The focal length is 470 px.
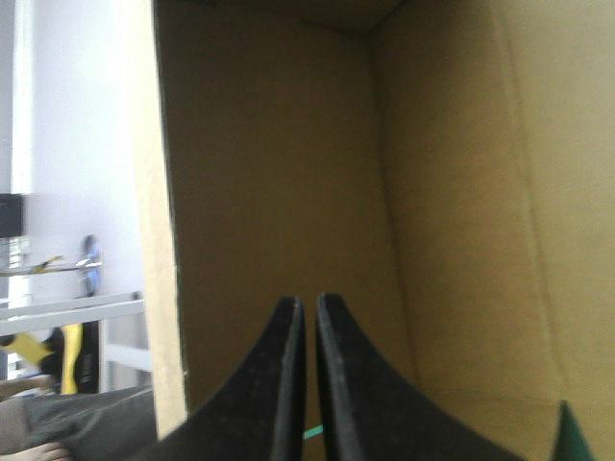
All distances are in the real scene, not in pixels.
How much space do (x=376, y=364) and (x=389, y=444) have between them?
0.078ft

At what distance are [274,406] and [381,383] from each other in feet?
0.059

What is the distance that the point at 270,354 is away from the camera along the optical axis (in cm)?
8.8

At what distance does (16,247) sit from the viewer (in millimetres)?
4372

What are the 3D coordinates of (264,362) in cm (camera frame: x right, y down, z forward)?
(-0.7, 2.8, 8.5)

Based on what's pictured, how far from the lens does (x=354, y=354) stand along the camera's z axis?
8.7 centimetres

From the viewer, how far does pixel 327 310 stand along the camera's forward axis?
0.346ft

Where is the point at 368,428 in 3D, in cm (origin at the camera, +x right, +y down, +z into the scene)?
(0.9, 3.0, 6.4)

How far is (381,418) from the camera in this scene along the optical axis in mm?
67

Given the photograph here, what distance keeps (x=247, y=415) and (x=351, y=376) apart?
20 mm

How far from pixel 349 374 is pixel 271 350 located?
16mm

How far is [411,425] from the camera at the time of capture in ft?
0.213

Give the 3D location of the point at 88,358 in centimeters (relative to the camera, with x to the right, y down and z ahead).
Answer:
(-152.3, 108.0, 340.5)

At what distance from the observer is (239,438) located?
0.063 meters

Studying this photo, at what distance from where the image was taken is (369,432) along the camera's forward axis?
0.063m

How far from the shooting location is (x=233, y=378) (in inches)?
3.16
